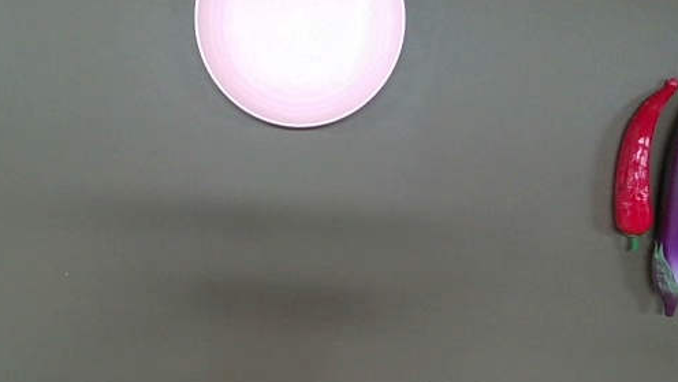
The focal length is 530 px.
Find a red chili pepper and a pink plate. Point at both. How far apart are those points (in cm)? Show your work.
Red chili pepper: at (634, 214), depth ~ 53.7 cm
Pink plate: at (301, 8), depth ~ 51.4 cm
Difference in the image plane ~ 39.5 cm
Depth difference = 53.7 - 51.4 = 2.3 cm
Straight-line distance = sqrt(difference in the image plane**2 + depth difference**2) = sqrt(39.5**2 + 2.3**2) = 39.6 cm
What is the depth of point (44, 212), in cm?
54.6
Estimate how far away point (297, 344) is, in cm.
57.0
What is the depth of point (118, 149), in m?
0.537
